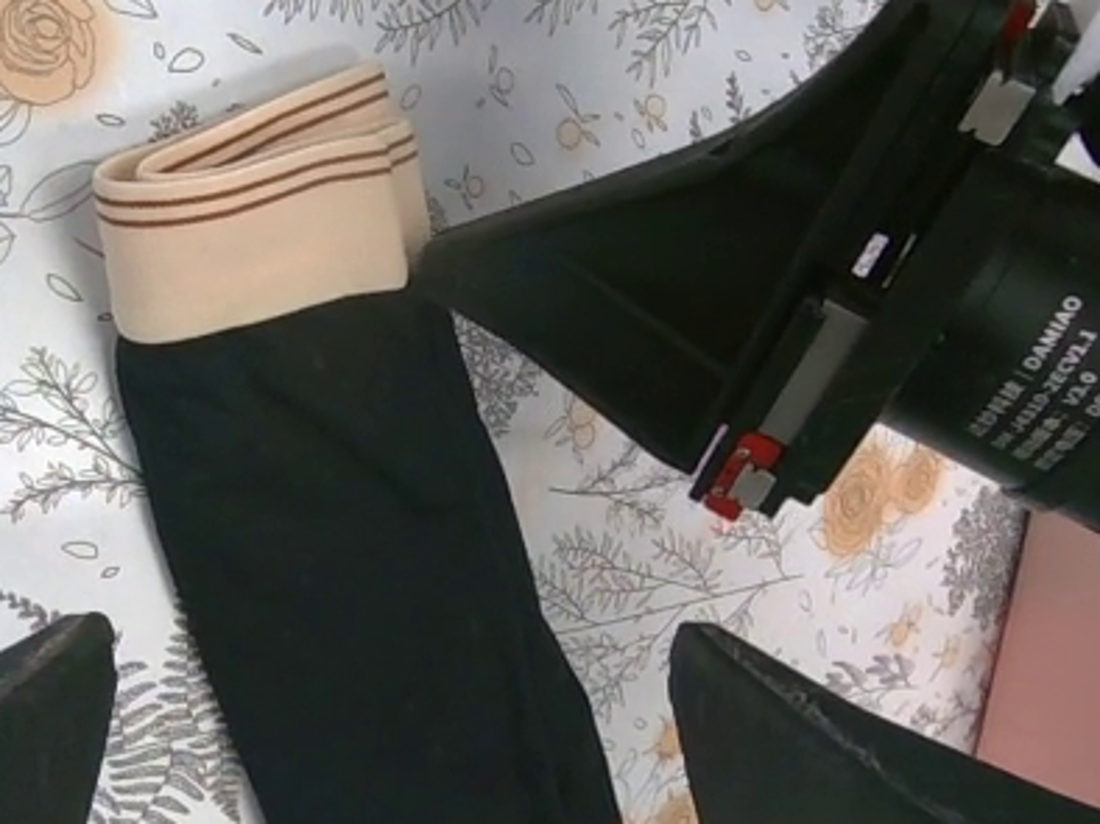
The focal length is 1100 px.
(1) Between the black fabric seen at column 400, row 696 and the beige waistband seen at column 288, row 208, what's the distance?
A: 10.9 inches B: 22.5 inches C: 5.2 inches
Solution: C
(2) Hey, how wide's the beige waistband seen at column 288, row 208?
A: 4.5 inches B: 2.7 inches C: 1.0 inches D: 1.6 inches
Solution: D
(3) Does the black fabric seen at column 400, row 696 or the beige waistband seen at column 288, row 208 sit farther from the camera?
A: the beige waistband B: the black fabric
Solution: B
